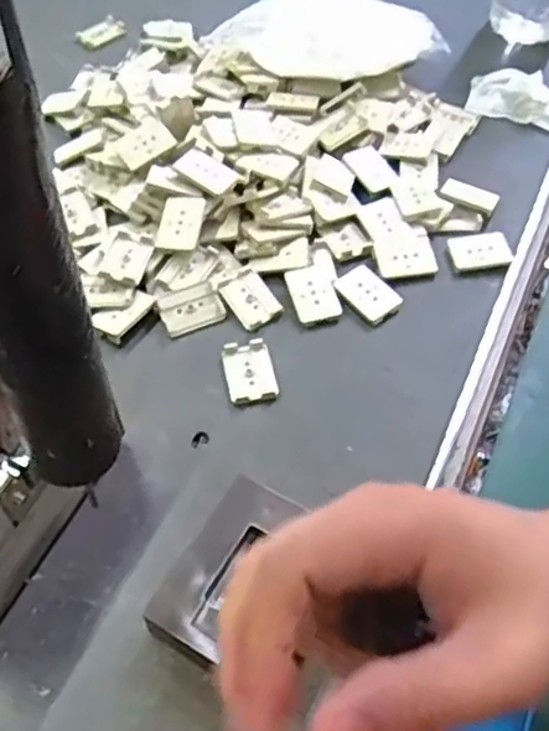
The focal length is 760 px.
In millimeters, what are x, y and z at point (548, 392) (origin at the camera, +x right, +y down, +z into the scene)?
(171, 16, 478)

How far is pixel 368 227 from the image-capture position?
49.8 cm

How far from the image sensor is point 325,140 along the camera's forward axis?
0.532 metres

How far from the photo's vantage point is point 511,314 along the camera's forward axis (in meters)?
0.509

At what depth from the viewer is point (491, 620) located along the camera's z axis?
21.3cm

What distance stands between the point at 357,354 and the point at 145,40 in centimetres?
33.8

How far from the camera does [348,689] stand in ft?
0.655

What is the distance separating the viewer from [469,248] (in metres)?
0.490

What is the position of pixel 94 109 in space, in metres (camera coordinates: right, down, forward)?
(-0.135, -0.193, 0.561)

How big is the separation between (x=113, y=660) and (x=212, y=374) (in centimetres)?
16.0

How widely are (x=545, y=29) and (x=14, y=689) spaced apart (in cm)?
62.6

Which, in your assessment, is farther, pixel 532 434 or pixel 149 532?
pixel 532 434

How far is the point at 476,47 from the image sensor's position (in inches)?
24.57

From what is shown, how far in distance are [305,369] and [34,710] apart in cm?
21.7

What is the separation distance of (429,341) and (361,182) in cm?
13.3

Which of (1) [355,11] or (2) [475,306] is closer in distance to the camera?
(2) [475,306]

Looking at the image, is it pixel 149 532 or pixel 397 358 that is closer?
pixel 149 532

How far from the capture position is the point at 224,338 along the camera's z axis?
1.482 feet

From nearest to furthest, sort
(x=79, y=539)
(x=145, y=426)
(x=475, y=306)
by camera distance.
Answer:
1. (x=79, y=539)
2. (x=145, y=426)
3. (x=475, y=306)

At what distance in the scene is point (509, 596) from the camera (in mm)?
216

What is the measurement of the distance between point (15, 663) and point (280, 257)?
271 mm

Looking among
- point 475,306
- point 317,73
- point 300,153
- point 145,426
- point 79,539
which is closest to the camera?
point 79,539

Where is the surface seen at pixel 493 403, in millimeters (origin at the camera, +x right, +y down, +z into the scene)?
(141, 24, 494)
